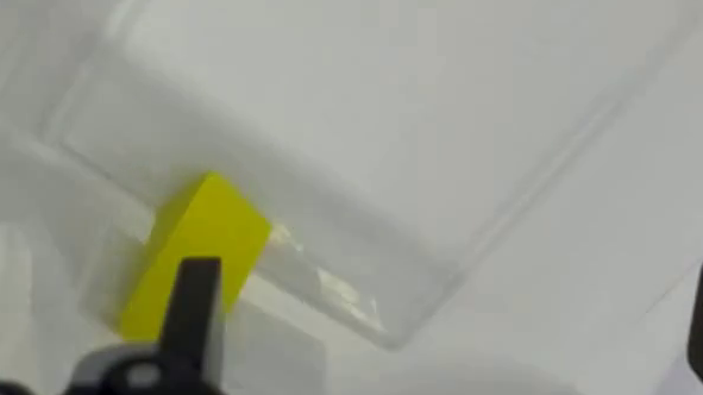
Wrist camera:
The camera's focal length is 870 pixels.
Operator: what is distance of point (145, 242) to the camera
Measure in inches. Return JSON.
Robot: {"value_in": 11.3}
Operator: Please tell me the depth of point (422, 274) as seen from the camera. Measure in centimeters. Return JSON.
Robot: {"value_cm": 30.5}
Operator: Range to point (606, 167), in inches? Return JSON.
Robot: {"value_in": 11.7}
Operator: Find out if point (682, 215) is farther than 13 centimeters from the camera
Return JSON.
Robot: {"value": true}
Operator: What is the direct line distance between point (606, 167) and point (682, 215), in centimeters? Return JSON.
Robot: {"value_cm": 3.5}
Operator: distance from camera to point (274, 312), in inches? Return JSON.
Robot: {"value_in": 12.0}
